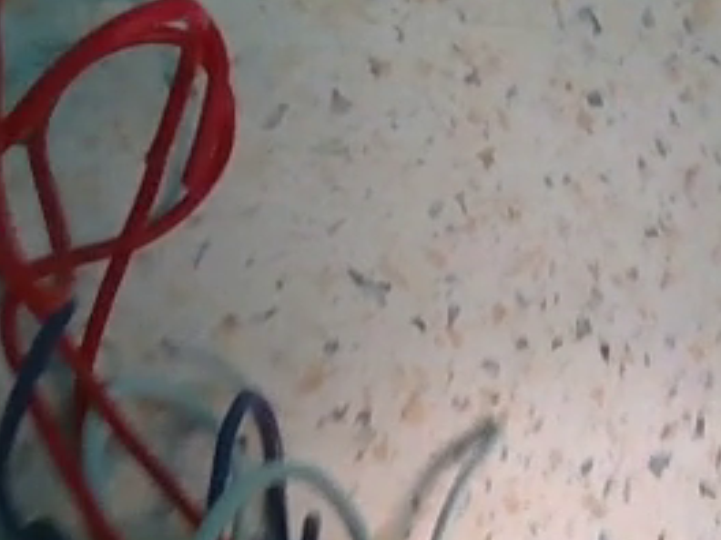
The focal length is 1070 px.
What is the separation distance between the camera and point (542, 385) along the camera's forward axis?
151mm

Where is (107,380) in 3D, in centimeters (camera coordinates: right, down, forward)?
(-2.8, 1.2, 11.3)

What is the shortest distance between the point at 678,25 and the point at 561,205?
34 millimetres

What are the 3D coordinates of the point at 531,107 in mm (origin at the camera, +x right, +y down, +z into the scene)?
(22, -21, 148)

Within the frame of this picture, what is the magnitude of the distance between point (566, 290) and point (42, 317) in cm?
7.6

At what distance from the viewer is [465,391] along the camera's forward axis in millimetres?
143

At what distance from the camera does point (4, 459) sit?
107 millimetres

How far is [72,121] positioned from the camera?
11.0cm

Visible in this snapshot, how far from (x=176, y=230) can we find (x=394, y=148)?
1.25 inches

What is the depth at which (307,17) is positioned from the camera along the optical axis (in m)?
0.127

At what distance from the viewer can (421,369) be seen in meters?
0.139

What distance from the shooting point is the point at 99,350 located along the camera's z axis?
113mm

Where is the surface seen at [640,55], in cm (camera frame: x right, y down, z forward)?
(3.9, -3.0, 16.0)

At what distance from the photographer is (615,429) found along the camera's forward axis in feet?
0.523

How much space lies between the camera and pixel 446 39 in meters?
0.139

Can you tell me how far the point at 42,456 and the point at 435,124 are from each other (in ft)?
0.212

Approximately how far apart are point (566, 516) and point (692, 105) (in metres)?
0.063

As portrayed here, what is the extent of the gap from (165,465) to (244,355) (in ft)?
0.051
